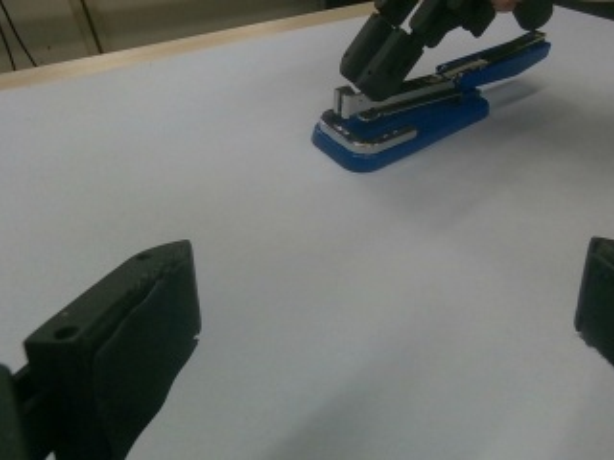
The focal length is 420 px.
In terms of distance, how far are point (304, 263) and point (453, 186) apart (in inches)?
4.17

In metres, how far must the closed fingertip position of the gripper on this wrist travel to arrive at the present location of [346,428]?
0.070

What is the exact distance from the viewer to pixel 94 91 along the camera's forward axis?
1.101 ft

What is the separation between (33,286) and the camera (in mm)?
193

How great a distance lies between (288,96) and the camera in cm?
32.7

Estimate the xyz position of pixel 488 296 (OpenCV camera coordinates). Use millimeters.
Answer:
(82, 30, 182)

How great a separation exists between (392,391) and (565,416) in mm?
63

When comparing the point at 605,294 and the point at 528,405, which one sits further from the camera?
the point at 528,405

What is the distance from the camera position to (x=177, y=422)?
0.480 ft

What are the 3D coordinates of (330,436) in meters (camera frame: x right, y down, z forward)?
(0.008, 0.070, 0.141)

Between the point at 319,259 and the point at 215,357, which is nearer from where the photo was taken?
the point at 215,357

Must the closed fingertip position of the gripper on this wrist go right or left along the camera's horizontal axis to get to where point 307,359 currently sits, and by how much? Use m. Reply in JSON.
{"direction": "left", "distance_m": 0.020}

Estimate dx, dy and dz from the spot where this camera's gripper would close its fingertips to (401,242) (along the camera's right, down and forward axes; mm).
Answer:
(28, 0, 96)

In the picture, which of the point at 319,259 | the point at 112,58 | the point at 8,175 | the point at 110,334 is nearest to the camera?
the point at 110,334

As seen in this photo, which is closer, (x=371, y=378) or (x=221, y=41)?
(x=371, y=378)

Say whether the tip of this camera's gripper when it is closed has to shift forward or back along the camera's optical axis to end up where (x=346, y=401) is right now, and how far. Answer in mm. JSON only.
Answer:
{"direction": "forward", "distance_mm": 38}

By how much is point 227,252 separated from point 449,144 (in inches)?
6.54

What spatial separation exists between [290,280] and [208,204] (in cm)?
7.3

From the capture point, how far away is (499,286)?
18.5 cm

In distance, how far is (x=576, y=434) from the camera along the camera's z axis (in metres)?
0.137

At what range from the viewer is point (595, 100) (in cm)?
32.3

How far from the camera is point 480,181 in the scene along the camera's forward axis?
24.4 cm

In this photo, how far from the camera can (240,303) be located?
183 mm

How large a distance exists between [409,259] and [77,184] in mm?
190

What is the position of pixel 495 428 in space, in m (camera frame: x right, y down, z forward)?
(0.066, 0.070, 0.140)

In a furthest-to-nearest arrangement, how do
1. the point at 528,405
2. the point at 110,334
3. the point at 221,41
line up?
1. the point at 221,41
2. the point at 528,405
3. the point at 110,334

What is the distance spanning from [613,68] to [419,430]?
41.4 cm
